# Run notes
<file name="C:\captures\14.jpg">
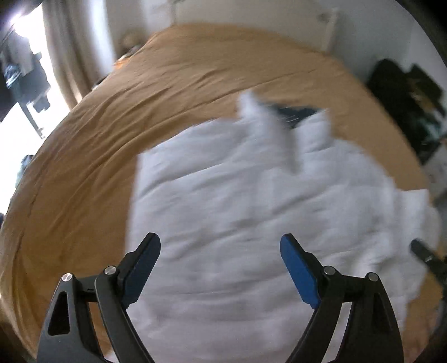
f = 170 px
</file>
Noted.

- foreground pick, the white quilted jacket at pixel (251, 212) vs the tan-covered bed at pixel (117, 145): The white quilted jacket
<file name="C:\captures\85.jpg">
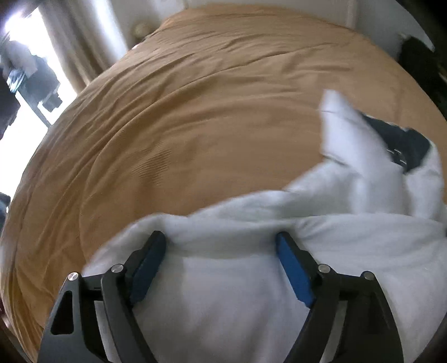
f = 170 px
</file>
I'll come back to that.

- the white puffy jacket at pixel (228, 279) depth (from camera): 10.6 cm
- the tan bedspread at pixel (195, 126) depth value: 19.8 cm
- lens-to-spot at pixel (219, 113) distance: 20.4 cm
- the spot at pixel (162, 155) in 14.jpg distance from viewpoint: 26.3 cm
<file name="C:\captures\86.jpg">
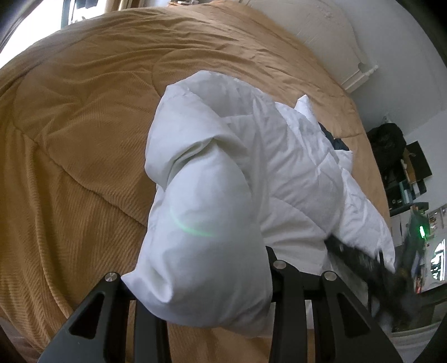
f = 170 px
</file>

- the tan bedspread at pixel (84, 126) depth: 13.9 cm
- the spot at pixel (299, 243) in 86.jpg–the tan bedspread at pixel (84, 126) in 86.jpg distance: 27.1 cm
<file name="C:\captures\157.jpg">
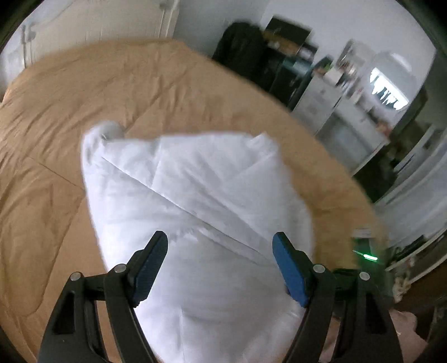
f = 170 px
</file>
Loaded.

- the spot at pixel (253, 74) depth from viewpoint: 128.8 cm
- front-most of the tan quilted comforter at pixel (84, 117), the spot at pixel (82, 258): The spot at pixel (82, 258)
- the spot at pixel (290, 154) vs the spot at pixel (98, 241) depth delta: 28.8 cm
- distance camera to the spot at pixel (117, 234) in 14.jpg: 20.1 cm
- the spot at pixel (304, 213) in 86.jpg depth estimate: 17.2 cm
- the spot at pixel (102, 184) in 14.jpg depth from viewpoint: 23.7 cm
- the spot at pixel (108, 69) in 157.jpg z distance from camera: 55.0 cm
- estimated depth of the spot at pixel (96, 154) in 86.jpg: 13.8 cm
